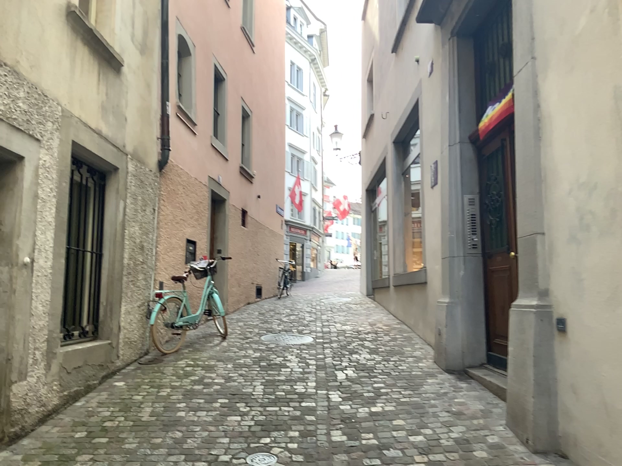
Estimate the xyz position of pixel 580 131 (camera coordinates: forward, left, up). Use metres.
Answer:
(2.86, -1.52, 0.57)

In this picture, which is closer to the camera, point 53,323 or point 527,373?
point 527,373

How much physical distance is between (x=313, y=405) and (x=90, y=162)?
9.38 ft

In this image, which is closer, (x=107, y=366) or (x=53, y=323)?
(x=53, y=323)

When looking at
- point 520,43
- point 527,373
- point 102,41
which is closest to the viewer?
point 527,373

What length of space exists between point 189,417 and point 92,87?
2.91m

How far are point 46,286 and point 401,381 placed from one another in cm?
305

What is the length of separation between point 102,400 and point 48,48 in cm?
276

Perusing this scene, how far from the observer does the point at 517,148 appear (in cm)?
366

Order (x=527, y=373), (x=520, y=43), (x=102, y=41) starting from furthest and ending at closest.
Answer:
(x=102, y=41) → (x=520, y=43) → (x=527, y=373)

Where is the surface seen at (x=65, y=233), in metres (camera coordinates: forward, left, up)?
(4.16, 1.93, 0.00)

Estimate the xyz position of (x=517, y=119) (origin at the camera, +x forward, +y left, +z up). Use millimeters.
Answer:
(3645, -1489, 806)

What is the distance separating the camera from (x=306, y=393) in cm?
443

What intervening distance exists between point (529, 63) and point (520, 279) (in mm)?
1473

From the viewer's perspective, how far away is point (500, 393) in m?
4.22

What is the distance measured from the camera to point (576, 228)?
2.92m

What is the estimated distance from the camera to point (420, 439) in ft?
10.9

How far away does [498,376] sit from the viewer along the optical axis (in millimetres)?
4527

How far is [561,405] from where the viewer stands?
10.2 ft

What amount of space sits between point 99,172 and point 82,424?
227 centimetres

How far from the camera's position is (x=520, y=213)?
3.52 meters

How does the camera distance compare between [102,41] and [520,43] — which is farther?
[102,41]

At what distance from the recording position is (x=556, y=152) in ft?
10.5
